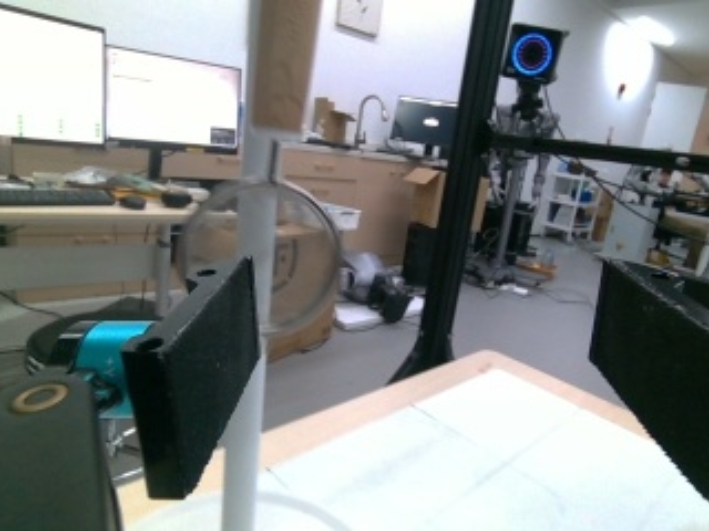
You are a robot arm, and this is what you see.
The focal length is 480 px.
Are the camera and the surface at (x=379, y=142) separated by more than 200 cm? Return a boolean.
True
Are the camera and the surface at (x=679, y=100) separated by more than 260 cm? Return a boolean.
True
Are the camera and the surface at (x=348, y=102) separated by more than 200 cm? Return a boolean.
True
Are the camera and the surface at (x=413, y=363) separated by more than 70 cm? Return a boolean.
True
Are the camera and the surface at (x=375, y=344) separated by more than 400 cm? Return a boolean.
False
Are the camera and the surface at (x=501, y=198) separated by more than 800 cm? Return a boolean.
False
